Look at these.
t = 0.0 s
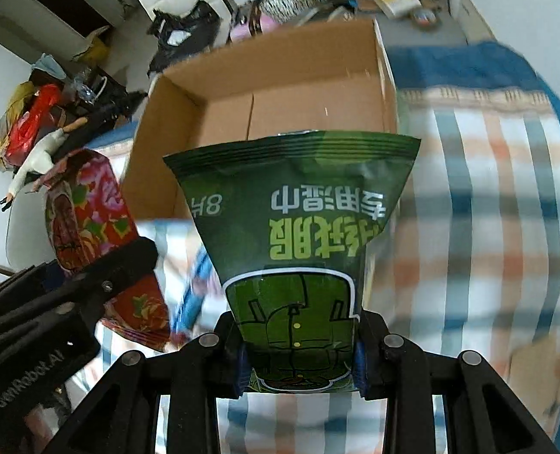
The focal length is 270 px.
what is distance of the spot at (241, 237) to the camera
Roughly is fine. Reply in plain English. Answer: Maybe 8 centimetres.
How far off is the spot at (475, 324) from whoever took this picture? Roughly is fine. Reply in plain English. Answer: Approximately 24 centimetres.
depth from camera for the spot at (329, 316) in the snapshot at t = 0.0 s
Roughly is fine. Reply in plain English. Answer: The spot at (329, 316) in the snapshot at t = 0.0 s sits about 8 centimetres away.
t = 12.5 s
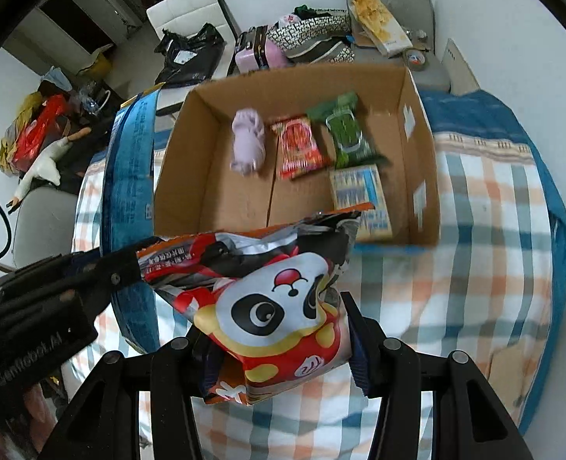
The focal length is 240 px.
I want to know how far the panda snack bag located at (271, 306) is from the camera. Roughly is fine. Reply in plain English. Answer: I'd estimate 7 centimetres.
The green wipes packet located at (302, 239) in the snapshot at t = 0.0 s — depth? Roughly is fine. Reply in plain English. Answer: Maybe 8 centimetres.
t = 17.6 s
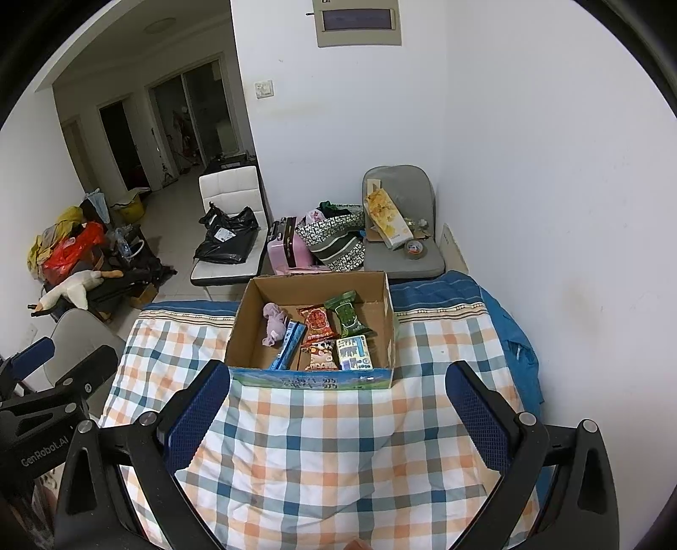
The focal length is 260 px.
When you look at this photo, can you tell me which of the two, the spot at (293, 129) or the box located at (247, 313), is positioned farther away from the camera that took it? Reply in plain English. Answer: My answer is the spot at (293, 129).
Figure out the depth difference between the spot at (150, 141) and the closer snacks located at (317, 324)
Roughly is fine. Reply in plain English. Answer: About 255 centimetres further away.
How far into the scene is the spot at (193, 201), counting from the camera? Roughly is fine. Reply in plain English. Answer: I'd say 307 centimetres.
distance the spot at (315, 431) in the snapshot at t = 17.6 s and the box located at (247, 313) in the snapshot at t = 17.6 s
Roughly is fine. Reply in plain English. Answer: Estimated: 32 centimetres.
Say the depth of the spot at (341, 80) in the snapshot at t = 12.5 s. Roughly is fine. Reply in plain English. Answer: Looks like 30 centimetres.
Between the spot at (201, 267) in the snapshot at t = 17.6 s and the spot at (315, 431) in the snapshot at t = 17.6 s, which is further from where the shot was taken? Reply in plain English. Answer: The spot at (201, 267) in the snapshot at t = 17.6 s, I'd say.
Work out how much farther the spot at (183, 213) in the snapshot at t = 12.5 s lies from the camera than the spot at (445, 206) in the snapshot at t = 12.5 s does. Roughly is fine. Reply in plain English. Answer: Roughly 6 centimetres farther from the camera.
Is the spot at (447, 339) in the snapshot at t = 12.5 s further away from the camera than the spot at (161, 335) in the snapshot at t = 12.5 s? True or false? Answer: False.
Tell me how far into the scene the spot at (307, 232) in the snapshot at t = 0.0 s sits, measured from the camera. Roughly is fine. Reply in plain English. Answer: I'd estimate 8 centimetres.
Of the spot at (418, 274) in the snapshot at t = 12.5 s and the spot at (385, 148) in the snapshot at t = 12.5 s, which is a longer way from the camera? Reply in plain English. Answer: The spot at (385, 148) in the snapshot at t = 12.5 s.
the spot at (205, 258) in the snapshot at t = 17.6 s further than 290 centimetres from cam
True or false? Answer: False.
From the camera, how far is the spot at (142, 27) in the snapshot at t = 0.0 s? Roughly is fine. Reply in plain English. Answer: 232 centimetres.
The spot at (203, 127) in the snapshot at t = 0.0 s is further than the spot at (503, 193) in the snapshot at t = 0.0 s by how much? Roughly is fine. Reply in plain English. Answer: My estimate is 18 centimetres.
